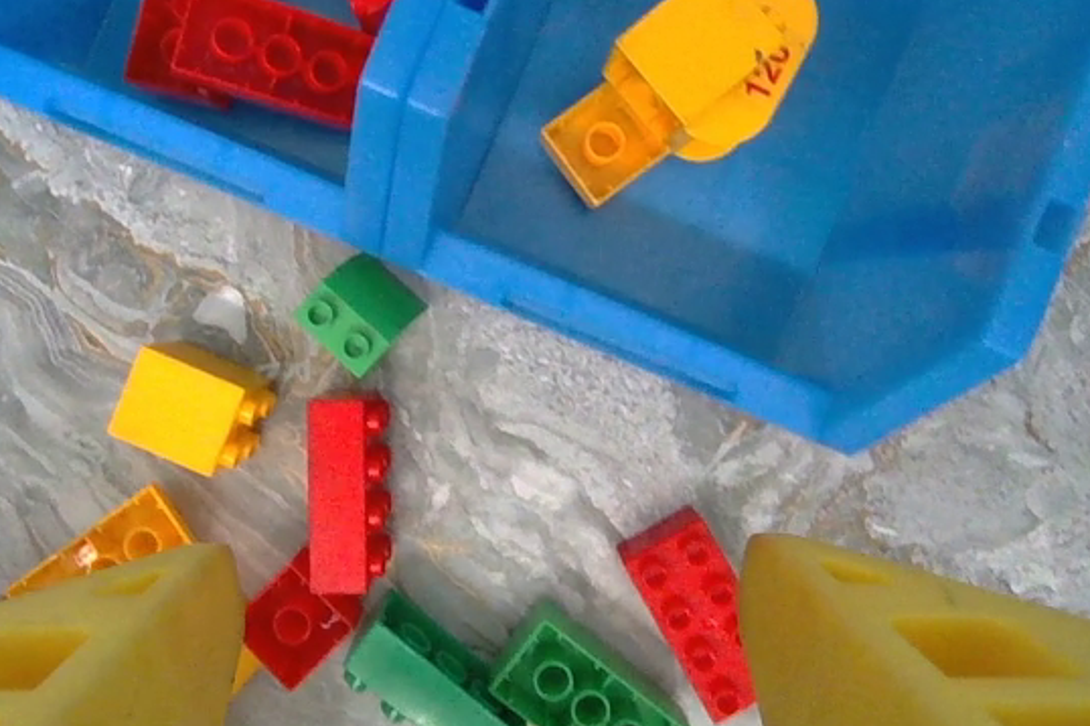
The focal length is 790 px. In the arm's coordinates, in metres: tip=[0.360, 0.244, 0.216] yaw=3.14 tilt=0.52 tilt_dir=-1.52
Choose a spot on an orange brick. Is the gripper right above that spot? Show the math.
Orange brick: at (673, 65)
Going straight down, the gripper lands at: (504, 419)
Error right in the picture ≈ 0.051 m
Error up in the picture ≈ 0.105 m
Picture right, in the arm's axes = (cos(yaw), sin(yaw)) = (cos(3.14), sin(3.14)) = (-1.000, 0.002)
Picture up, in the arm's axes = (-sin(yaw), cos(yaw)) = (-0.002, -1.000)
Move = error right × picture right + error up × picture up = 0.051 × (-1.000, 0.002) + 0.105 × (-0.002, -1.000) = (-0.051, -0.105) m
New position = tip + move = (0.360, 0.244) + (-0.051, -0.105) = (0.309, 0.139) m
Distance to move = √((-0.051)² + (-0.105)²) = 0.117 m
Lined up (within 0.02 m)? 0.117 ≥ 0.02, so no
